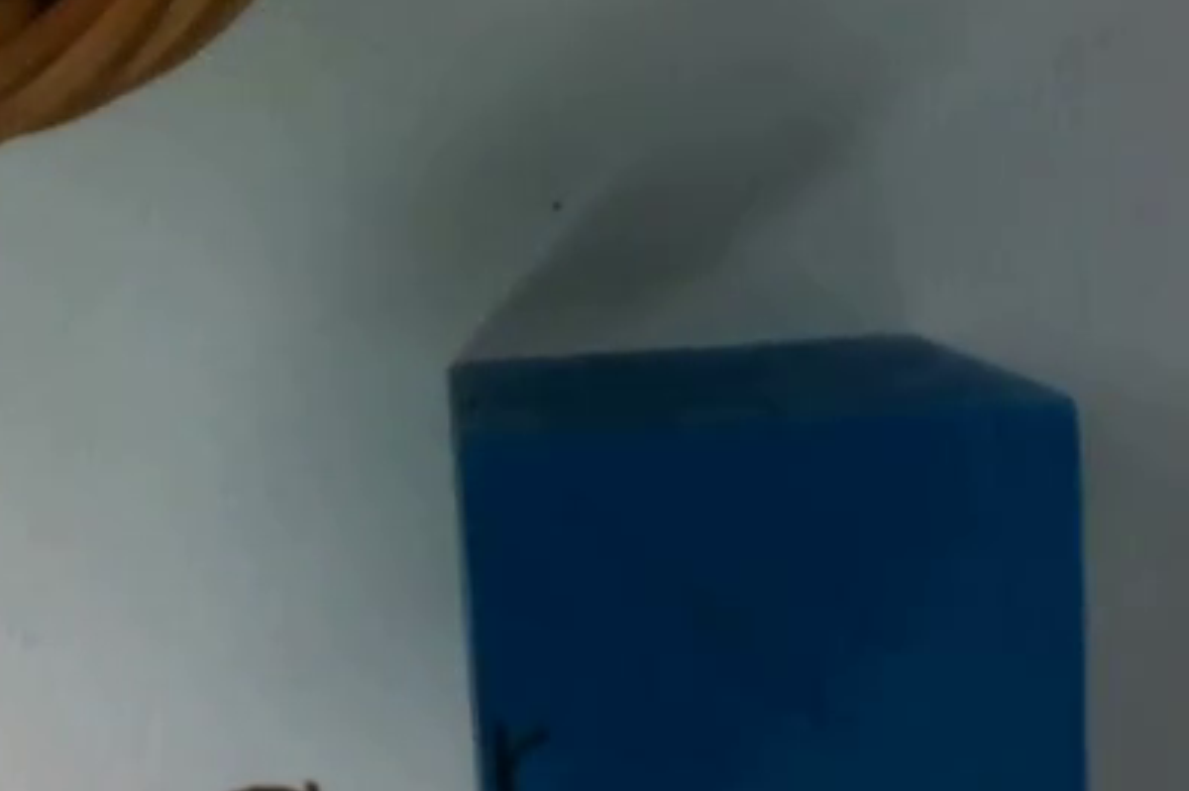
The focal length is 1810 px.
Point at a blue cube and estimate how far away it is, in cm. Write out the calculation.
Pixel: (774, 578)
Endpoints: (475, 691), (1084, 661)
Span in the image = sqrt((1084 - 475)^2 + (691 - 661)^2) = 610 px
True span: about 4.9 cm
Depth = focal length * true span / span in the image = 1810 * 4.9 / 610 = 14.5 cm
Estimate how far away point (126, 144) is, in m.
0.190
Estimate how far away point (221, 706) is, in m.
0.198
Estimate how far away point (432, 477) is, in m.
0.194
